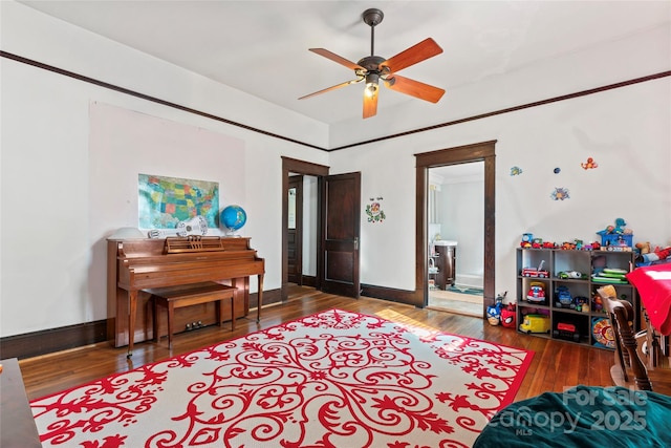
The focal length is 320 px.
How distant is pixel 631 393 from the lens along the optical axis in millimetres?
967

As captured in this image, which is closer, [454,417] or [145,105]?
[454,417]

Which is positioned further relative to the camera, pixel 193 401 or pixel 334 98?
pixel 334 98

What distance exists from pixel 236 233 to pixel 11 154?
240 cm

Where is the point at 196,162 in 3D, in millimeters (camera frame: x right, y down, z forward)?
(-1834, -817, 4195)

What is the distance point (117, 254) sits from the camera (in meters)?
3.24

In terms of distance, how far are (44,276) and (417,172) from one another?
4.72m

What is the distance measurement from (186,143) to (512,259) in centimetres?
446

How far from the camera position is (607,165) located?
11.3 ft

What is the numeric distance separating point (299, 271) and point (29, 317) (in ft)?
14.2

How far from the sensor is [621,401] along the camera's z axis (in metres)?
0.93

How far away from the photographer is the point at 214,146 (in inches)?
173

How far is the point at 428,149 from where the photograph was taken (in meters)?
4.88

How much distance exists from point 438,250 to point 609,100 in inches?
157

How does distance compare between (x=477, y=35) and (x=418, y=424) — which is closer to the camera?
(x=418, y=424)

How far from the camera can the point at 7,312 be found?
2.89m

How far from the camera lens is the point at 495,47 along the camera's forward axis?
11.6 feet

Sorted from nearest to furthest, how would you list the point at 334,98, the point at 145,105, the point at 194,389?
the point at 194,389 < the point at 145,105 < the point at 334,98

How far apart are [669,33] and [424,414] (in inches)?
170

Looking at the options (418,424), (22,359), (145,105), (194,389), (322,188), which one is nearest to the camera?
(418,424)

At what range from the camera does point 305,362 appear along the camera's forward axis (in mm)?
2855

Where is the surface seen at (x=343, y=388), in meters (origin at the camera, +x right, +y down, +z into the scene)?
(0.06, 1.24, 2.40)

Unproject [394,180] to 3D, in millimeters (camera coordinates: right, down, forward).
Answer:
(983, -713, 5273)
